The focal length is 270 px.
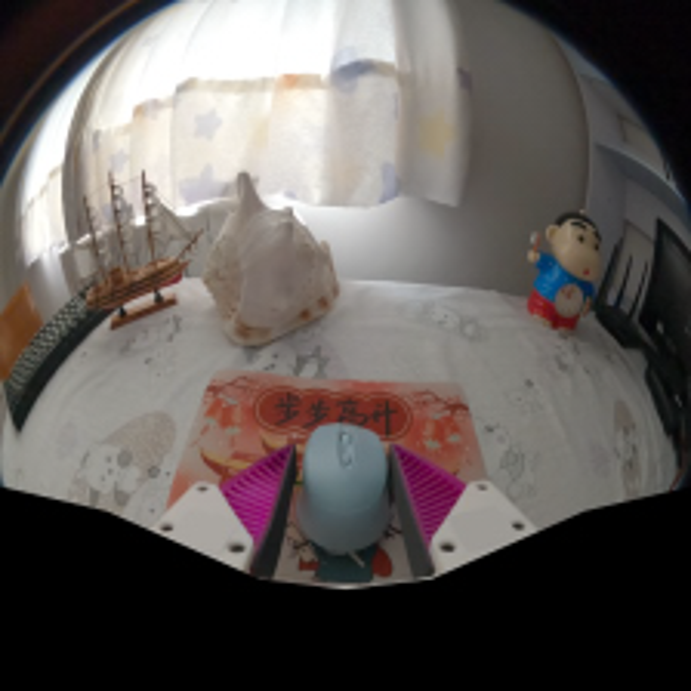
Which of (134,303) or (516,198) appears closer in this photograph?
(134,303)

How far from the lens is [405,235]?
613mm

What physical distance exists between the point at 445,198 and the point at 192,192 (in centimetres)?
56.1

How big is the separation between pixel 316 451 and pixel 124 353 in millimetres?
314

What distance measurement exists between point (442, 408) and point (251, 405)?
0.185 meters

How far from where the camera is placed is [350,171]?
41.7 centimetres

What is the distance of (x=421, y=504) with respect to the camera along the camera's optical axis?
0.093 m

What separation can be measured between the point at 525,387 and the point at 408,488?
0.844 feet

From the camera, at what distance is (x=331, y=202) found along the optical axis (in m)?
0.481

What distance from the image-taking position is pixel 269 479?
0.110 metres

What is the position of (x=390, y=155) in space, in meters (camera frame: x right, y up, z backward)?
(0.084, 0.358, -0.416)

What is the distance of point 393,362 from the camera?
0.981ft

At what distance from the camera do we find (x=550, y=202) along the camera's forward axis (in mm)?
494

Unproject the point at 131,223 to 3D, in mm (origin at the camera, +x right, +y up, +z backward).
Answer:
(-575, 323, -484)

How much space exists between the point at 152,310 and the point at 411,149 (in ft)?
1.962

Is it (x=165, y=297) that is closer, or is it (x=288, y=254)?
(x=288, y=254)

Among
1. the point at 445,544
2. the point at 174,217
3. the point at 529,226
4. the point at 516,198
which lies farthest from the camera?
the point at 529,226

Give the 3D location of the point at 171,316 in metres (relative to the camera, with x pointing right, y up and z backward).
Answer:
(-0.259, 0.042, -0.338)

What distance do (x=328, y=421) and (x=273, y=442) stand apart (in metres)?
0.053

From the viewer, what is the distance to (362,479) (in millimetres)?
124

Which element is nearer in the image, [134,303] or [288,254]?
[288,254]

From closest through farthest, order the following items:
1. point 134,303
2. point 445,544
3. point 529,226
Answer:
point 445,544 < point 134,303 < point 529,226

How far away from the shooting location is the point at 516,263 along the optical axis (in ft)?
2.058
